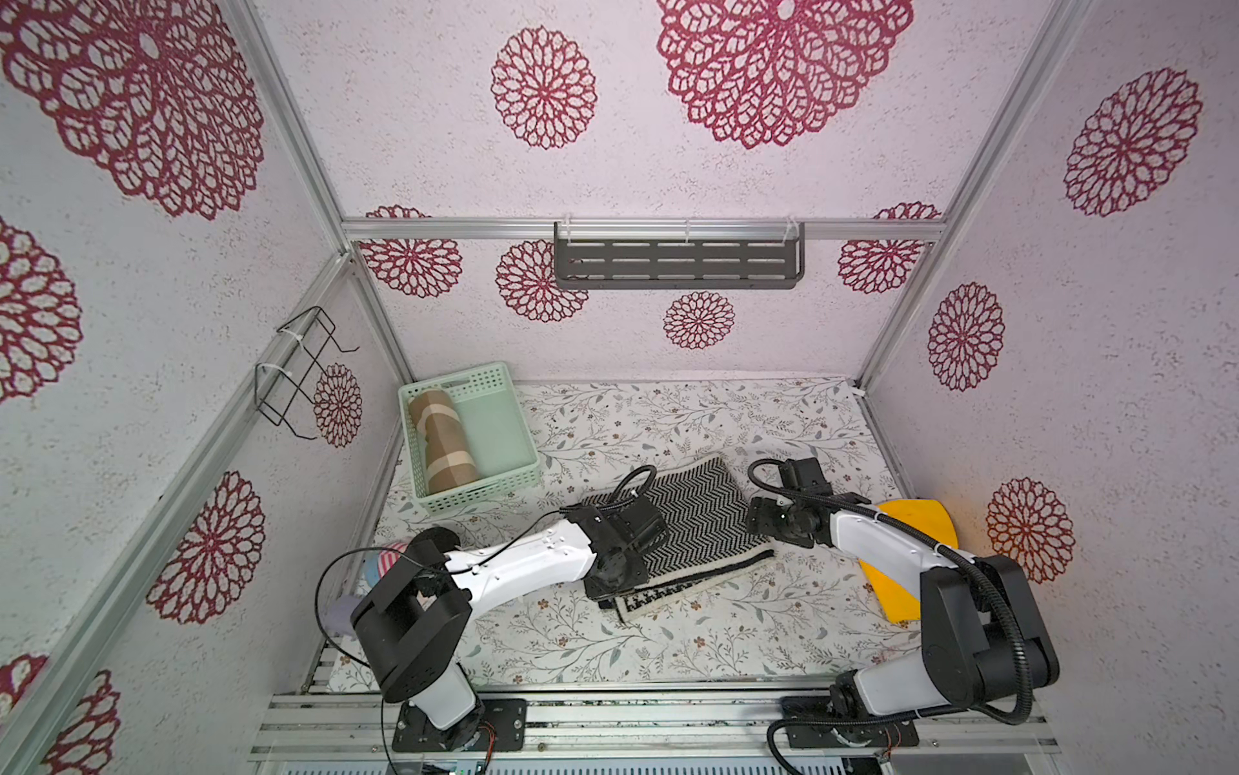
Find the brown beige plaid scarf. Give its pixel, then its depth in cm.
(450, 461), 100.3 cm
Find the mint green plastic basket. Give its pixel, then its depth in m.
(466, 438), 1.160 m
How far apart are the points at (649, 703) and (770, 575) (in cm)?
32.1
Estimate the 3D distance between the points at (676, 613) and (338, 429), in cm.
76.0
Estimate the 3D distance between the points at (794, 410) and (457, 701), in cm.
94.7
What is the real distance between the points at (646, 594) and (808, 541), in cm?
30.5
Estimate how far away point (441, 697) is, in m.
0.576
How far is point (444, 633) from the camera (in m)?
0.436
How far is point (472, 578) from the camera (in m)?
0.472
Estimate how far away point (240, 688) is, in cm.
72.1
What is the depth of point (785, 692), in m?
0.899
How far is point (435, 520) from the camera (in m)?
0.991
